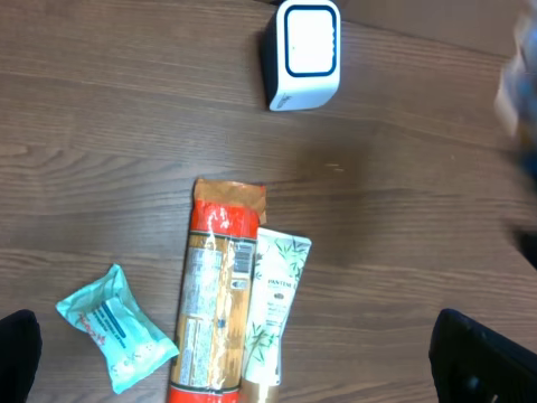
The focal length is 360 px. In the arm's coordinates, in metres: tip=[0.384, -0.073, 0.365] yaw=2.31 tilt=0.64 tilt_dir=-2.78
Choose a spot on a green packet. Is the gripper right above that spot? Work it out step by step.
Green packet: pixel (102, 311)
Going straight down, the gripper lands at: (145, 266)
Error right in the picture ≈ -0.047 m
Error up in the picture ≈ -0.047 m
Picture right, in the arm's axes = (cos(yaw), sin(yaw)) = (cos(2.31), sin(2.31)) = (-0.674, 0.739)
Picture up, in the arm's axes = (-sin(yaw), cos(yaw)) = (-0.739, -0.674)
Move = error right × picture right + error up × picture up = -0.047 × (-0.674, 0.739) + (-0.047) × (-0.739, -0.674) = (0.066, -0.003) m
Target = tip + move = (0.384, -0.073) + (0.066, -0.003) = (0.450, -0.076) m
Length of the move = √(0.066² + (-0.003)²) = 0.066 m
Lined up (within 0.02 m)? 0.066 ≥ 0.02, so no
